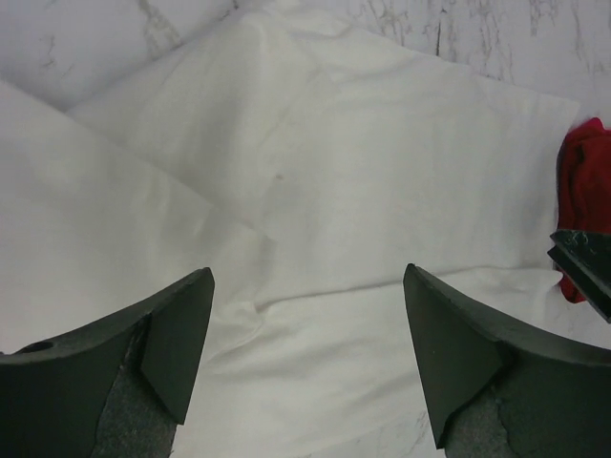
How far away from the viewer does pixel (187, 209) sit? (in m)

The depth is 0.238 m.

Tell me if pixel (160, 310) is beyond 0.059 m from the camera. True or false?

True.

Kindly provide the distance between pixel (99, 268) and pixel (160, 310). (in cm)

Roughly 14.3 cm in a straight line.

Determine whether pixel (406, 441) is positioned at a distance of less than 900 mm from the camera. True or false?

True.

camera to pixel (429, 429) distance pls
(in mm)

Approximately 382 mm.

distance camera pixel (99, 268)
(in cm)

That's 21.5 cm.

